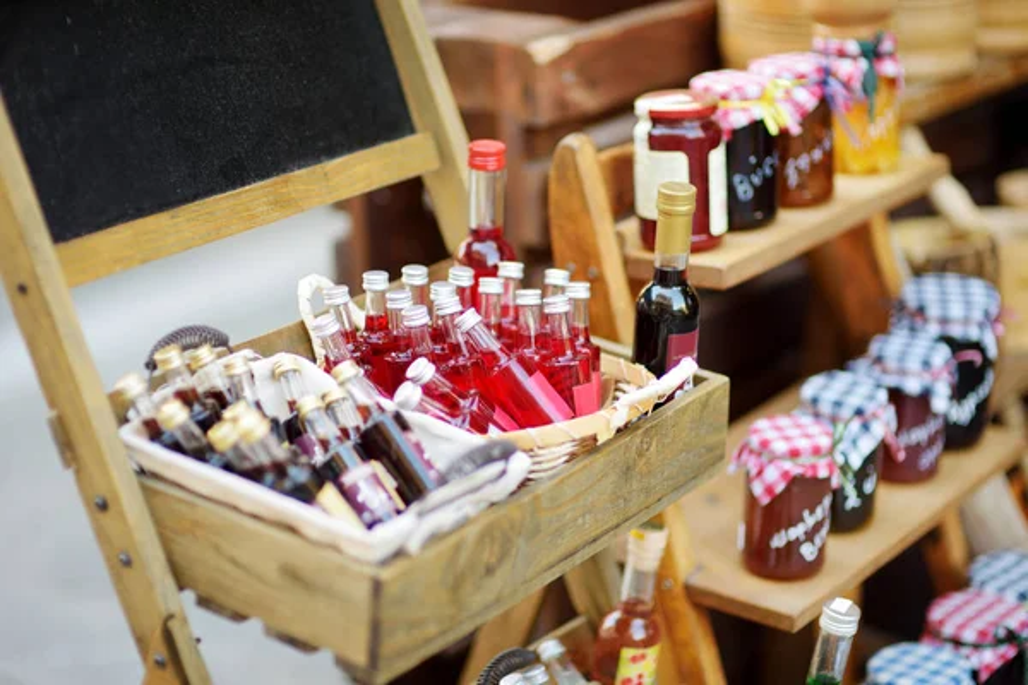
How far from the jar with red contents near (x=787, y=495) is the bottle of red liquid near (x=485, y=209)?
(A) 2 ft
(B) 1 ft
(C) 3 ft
B
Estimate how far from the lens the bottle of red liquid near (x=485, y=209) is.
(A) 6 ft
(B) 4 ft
B
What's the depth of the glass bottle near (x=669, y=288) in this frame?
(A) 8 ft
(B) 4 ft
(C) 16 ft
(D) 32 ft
B
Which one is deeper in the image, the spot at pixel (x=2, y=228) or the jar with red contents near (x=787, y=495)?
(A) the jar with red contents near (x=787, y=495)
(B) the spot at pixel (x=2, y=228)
A
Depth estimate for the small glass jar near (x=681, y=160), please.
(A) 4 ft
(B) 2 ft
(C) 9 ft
A
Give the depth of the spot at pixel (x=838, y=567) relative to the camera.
5 ft
